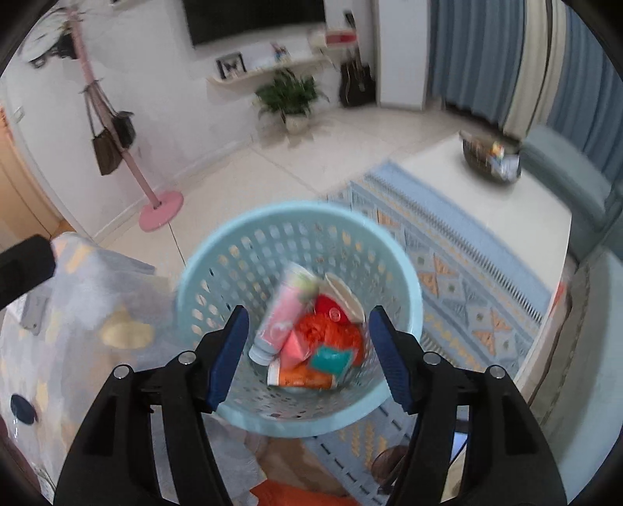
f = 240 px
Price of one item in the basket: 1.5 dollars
What depth would a depth sensor at the camera report for the point at 300,378? Report lengths in m.
=> 0.344 metres
depth of the light blue perforated basket at 203,269
Report lengths in m.
=> 0.277 metres
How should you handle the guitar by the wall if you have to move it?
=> Hold it gently but securely by the neck and body, and avoid knocking it against the wall or furniture.
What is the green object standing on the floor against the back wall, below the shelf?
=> It is a leafy potted plant.
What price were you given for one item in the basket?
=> The price given was 1.5 dollars.
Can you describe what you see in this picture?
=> A light blue perforated basket holding a pink-and-white bottle and some colourful packages is held up in front of a black gripper, in a living room with a patterned rug, a wall shelf and a coat stand.
For this image, determine the depth of the pink-and-white bottle at 282,313. Report lengths in m.
=> 0.351 metres
Depth of the point at 196,271 from the viewer? Report lengths in m.
=> 0.267 metres
